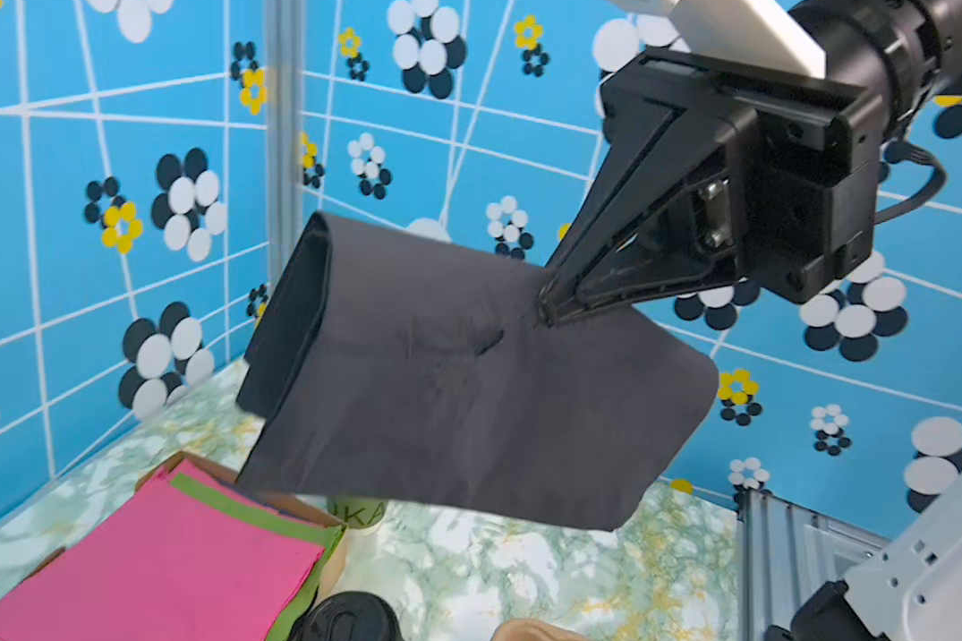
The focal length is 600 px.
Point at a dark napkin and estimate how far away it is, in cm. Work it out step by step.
Position in the image: (417, 391)
Edges: (449, 506), (508, 258)
Span in pixels = sqrt((508 - 449)^2 + (506 - 258)^2) = 255 px
Physical span: about 9.4 cm
Depth = focal length * physical span / span in pixels = 600 * 9.4 / 255 = 22.1 cm
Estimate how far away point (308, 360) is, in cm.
18.6
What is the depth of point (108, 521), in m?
0.561
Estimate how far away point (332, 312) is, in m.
0.182
